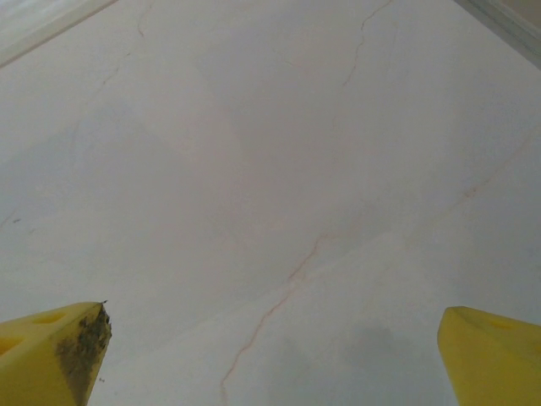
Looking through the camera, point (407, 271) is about 191 mm away.
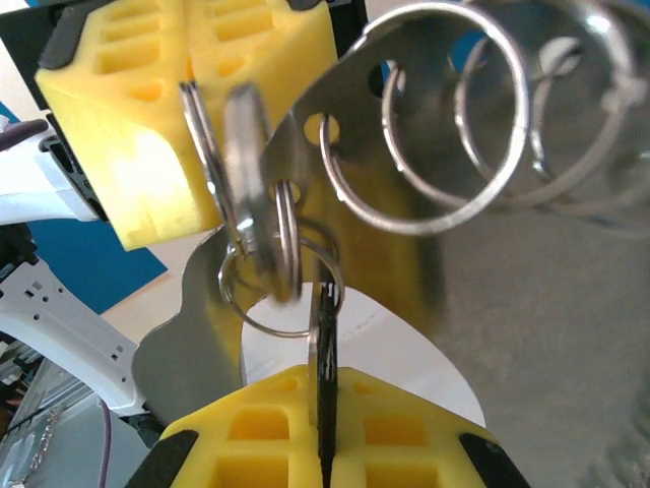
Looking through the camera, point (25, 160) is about 231 mm away.
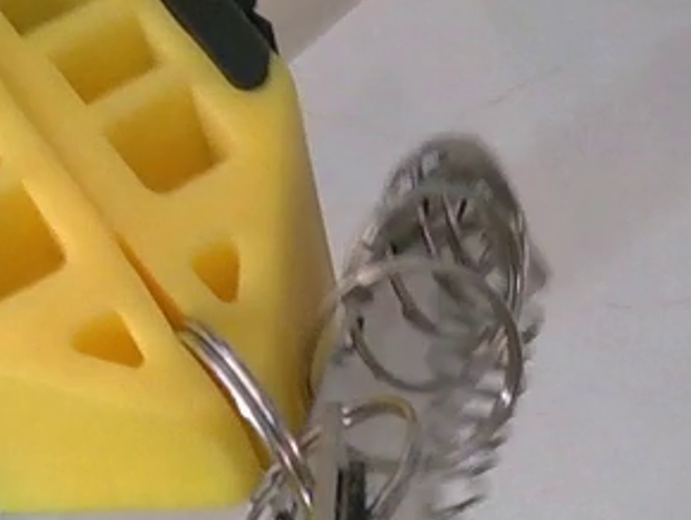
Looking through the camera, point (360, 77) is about 711 mm away.
